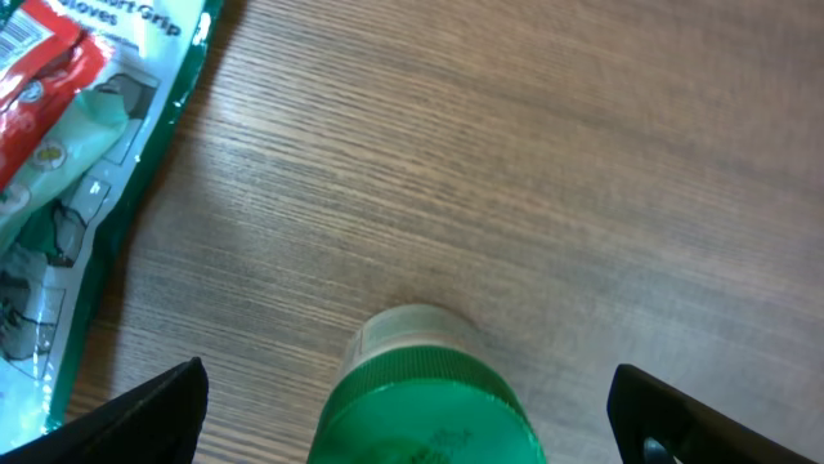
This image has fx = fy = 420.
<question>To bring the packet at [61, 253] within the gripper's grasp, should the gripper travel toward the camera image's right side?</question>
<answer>no</answer>
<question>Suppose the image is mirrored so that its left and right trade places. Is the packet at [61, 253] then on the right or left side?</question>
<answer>right</answer>
